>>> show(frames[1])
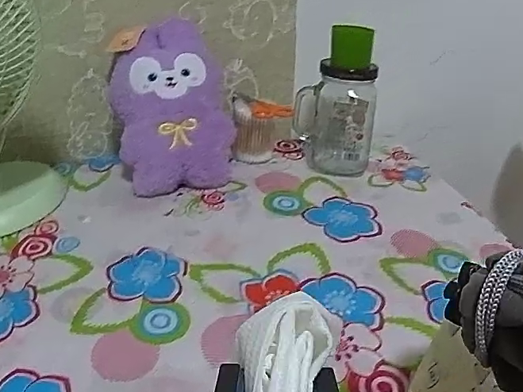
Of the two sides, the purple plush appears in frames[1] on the left.
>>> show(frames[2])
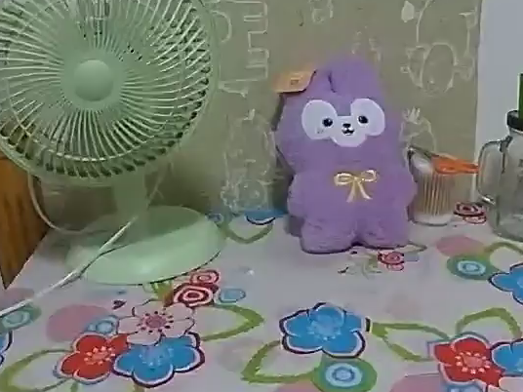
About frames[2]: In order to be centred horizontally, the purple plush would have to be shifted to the left.
